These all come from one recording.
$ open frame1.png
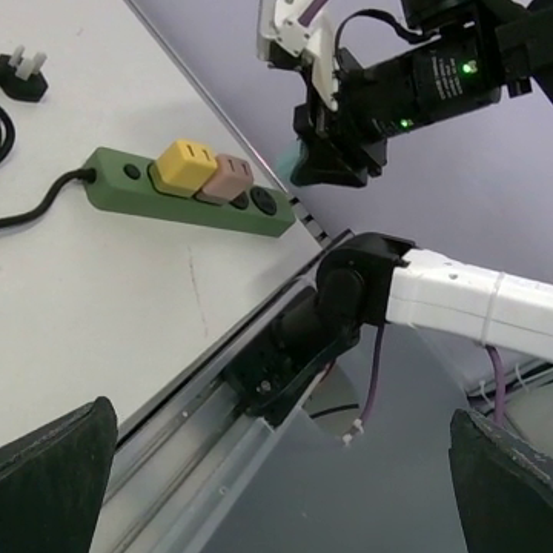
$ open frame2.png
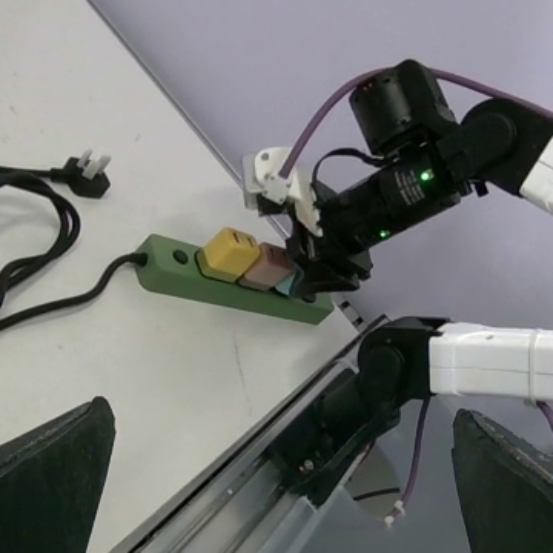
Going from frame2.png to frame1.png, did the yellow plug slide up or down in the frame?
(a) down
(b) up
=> b
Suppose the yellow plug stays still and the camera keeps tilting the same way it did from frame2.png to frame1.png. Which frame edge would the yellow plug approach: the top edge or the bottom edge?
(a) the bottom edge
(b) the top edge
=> b
